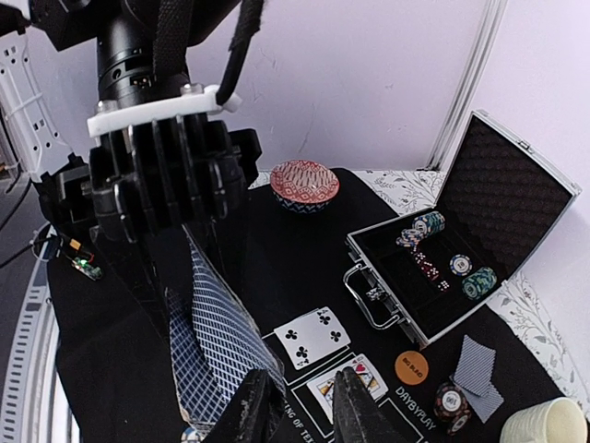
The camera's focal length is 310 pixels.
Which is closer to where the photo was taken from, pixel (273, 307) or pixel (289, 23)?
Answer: pixel (273, 307)
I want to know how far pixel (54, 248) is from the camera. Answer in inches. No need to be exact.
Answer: 16 inches
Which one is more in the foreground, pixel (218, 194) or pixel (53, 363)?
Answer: pixel (218, 194)
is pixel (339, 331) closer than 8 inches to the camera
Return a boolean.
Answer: false
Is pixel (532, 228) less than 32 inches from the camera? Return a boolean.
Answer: true
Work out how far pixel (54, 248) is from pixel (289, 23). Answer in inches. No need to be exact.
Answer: 22 inches
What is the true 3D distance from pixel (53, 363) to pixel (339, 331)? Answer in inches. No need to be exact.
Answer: 15 inches
